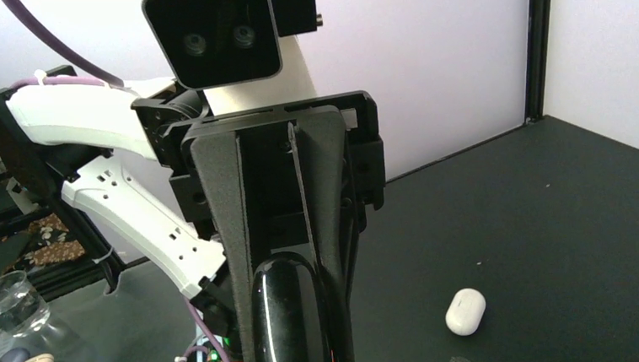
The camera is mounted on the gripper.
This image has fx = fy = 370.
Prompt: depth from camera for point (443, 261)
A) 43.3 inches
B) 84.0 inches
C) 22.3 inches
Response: C) 22.3 inches

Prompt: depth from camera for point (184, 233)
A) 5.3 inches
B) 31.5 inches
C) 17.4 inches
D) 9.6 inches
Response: C) 17.4 inches

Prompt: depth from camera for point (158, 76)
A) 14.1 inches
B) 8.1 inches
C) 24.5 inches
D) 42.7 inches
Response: C) 24.5 inches

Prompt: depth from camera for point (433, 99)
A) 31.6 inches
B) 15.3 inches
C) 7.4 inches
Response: A) 31.6 inches

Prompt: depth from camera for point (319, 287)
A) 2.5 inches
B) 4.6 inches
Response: B) 4.6 inches

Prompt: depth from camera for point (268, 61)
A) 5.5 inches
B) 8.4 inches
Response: A) 5.5 inches

